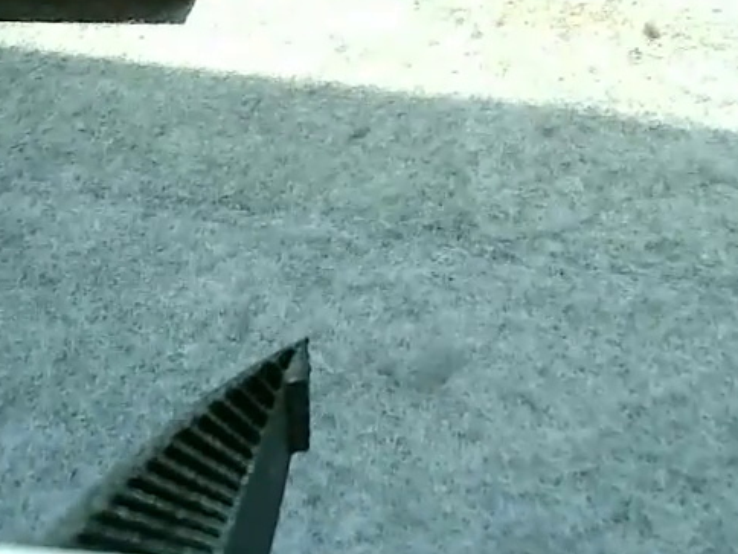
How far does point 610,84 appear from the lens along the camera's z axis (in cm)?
23.9

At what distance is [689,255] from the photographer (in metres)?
0.202

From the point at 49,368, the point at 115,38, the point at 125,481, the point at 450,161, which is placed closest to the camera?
the point at 125,481

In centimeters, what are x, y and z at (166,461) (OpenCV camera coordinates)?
(-2.7, 2.5, 9.4)

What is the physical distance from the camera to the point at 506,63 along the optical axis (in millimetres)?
249

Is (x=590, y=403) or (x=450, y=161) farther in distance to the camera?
(x=450, y=161)

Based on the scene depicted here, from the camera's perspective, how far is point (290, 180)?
0.758ft

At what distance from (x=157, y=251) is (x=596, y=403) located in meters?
0.140

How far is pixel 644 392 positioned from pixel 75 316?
166 mm

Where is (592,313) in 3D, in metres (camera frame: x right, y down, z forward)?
(0.062, 0.010, 0.195)

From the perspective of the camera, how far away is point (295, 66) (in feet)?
0.852

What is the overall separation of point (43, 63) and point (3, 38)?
28 millimetres

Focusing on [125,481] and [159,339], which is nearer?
[125,481]

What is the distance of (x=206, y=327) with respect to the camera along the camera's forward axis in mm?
205

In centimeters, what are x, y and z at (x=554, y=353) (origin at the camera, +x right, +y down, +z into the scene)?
(5.0, 2.1, 19.0)

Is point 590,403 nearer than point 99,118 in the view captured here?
Yes

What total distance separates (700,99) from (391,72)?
0.105 m

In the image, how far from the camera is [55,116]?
0.257 meters

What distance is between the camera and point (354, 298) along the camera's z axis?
8.07 inches

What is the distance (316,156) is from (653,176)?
0.109m

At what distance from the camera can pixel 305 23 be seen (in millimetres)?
272

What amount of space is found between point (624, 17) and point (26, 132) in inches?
8.94

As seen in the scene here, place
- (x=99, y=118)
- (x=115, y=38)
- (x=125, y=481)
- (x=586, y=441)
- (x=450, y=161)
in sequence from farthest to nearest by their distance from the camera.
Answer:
(x=115, y=38) > (x=99, y=118) > (x=450, y=161) > (x=586, y=441) > (x=125, y=481)
